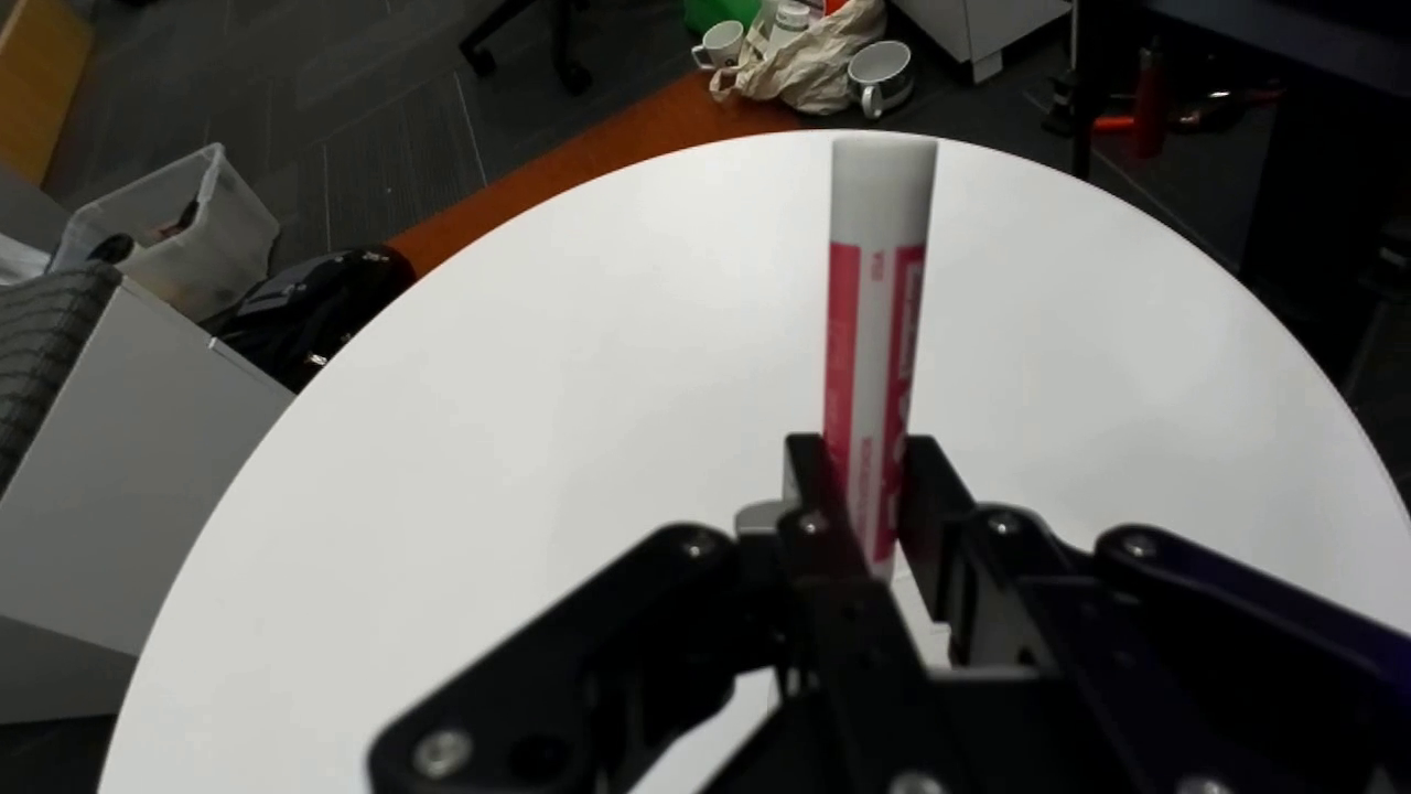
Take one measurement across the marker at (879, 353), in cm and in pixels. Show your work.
Actual span ≈ 1.6 cm
Opposite edges: (827, 349), (914, 357)
Span in the image = √((914 - 827)² + (357 - 349)²) = 87 px
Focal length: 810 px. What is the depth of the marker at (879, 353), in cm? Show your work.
Distance from the camera = focal length × actual span / span in the image = 810 × 1.6 / 87 = 14.9 cm
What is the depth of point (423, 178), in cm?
192.7
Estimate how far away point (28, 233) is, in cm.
183.0
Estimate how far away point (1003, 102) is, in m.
1.386
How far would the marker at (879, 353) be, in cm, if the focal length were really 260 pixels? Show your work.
Distance from the camera = focal length × actual span / span in the image = 260 × 1.6 / 87 = 4.8 cm
